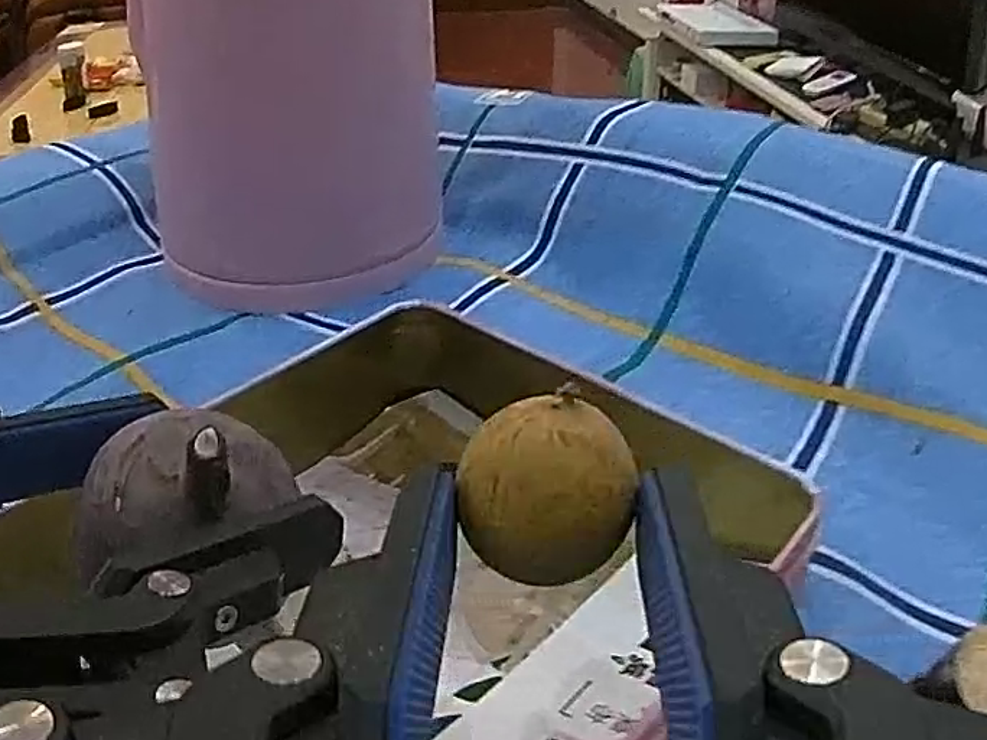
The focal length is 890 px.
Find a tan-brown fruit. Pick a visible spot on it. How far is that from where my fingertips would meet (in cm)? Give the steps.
Where the fingertips would meet: pixel (546, 508), depth ≈ 12.9 cm
Tan-brown fruit: pixel (547, 478), depth ≈ 11.7 cm
Ahead = object depth - fingertip depth = 11.7 - 12.9 = -1.2 cm
Right of the fingertips ≈ 0.0 cm
Down from the fingertips ≈ -0.8 cm
Straight-line distance = sqrt(ahead^2 + right^2 + down^2) = sqrt((-1.2)^2 + 0.0^2 + (-0.8)^2) = 1.4 cm
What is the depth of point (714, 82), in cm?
220.5
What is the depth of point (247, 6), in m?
0.319
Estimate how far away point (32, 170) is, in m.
0.418
